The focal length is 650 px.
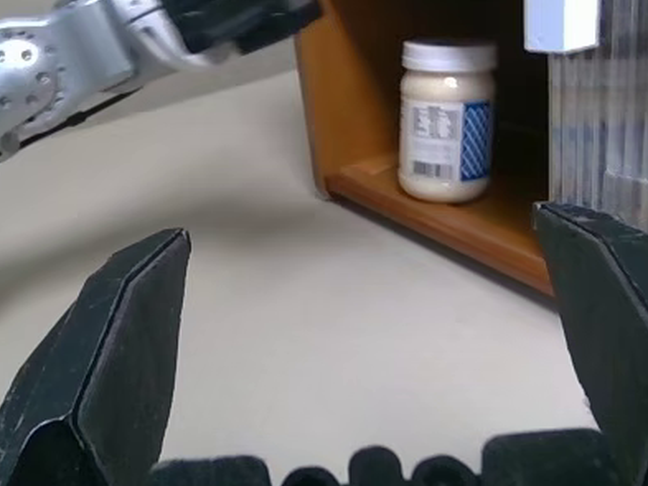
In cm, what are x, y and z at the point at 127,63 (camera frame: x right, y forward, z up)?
(-9.0, 28.6, 8.2)

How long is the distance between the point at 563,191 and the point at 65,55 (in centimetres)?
23.6

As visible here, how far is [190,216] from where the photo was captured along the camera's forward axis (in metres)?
0.455

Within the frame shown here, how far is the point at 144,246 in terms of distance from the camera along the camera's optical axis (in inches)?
3.88

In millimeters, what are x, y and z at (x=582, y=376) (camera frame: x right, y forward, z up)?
(37, 96, -19)

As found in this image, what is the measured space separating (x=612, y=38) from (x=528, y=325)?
0.135 metres

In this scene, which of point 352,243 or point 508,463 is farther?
point 352,243

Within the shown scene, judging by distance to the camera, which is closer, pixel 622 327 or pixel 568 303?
pixel 622 327

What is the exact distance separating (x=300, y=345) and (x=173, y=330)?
21.0 centimetres

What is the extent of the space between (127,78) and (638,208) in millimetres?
232

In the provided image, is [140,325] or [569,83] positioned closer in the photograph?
[140,325]

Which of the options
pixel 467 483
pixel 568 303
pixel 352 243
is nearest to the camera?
pixel 467 483

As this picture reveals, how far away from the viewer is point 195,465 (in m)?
0.066

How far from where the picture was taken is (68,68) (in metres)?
0.287

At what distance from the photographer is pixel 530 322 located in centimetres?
31.8

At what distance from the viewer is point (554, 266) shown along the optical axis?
0.107 meters

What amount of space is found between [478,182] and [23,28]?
0.267 m

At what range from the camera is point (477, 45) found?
14.75 inches

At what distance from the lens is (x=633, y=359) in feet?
0.257

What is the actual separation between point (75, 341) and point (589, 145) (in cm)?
25.7

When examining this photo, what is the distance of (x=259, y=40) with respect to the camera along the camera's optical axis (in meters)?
0.270

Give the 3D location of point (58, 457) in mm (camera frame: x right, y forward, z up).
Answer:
(-28, 67, -22)

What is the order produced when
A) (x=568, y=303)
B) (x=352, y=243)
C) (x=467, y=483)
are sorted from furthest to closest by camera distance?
1. (x=352, y=243)
2. (x=568, y=303)
3. (x=467, y=483)
